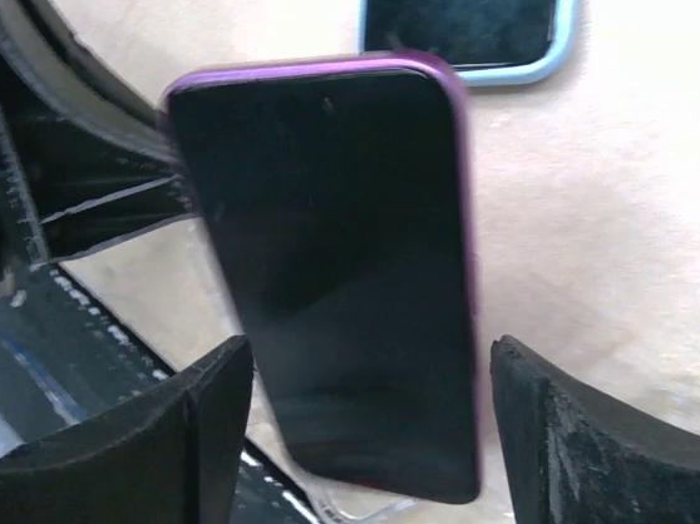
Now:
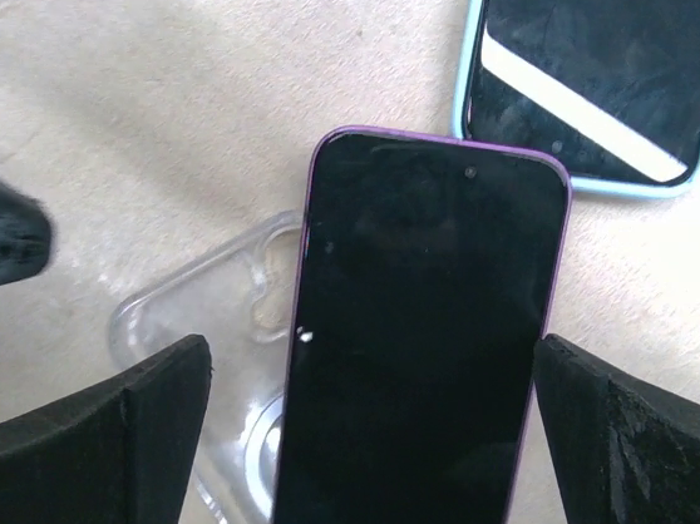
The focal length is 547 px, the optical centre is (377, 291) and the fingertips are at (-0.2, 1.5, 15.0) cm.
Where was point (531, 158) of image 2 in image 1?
[386, 72]
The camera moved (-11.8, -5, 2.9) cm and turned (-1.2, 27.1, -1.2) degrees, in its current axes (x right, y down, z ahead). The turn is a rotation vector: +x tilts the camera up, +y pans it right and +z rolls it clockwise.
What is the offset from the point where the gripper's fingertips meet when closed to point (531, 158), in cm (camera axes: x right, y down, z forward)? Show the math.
Same point in image 1: (386, 72)
Lens distortion: small
Corrected for the turn = (386, 72) rotated by (1.2, -27.1, 1.2) degrees = (113, 30)
Parallax in x = 113 - 531 = -418 px
Pixels from centre = 113 - 377 = -264 px
Depth = (focal length * move right - pixels from centre * move ahead) / parallax = (547 * (-11.8) - (-264) * 2.9) / (-418) = (-6454.6 - (-765.6)) / (-418) = -5689 / (-418) = 13.6 cm
Right of the camera = (x - centre x) * depth / focal length = (531 - 377) * 13.6 / 547 = 3.8 cm
Down from the camera = (y - centre y) * depth / focal length = (158 - 291) * 13.6 / 547 = -3.3 cm
From the fingertips = (right, down, depth) - fingertips = (3.8, -3.3, 13.6) - (-0.2, 1.5, 15.0) = (4.0, -4.8, -1.4) cm
Between the fingers? no
